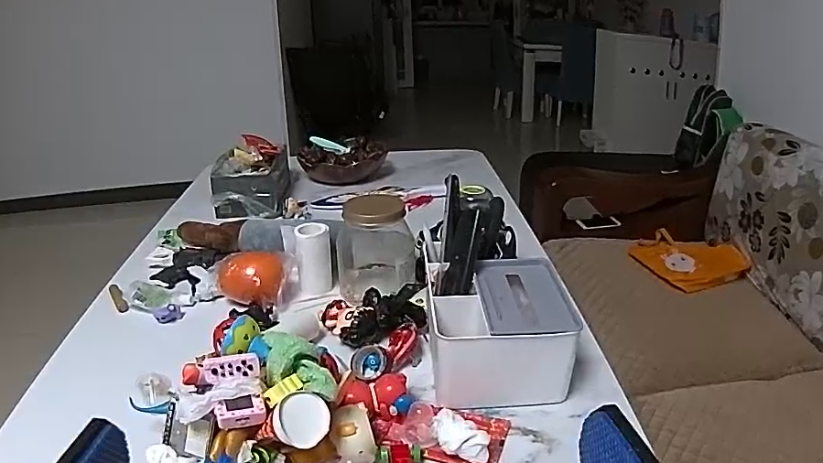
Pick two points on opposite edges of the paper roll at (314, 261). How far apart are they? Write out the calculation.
Actual size: about 11.3 cm
Opposite edges: (310, 223), (318, 296)
Apparent size = sqrt((318 - 310)^2 + (296 - 223)^2) = 73 px
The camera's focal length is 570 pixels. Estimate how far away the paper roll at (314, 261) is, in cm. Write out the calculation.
Distance = focal length * actual size / apparent size = 570 * 11.3 / 73 = 88.2 cm
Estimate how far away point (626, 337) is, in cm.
131.0
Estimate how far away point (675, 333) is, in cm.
129.5
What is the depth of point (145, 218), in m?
3.241
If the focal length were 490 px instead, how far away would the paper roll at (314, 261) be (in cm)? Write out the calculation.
Distance = focal length * actual size / apparent size = 490 * 11.3 / 73 = 75.8 cm
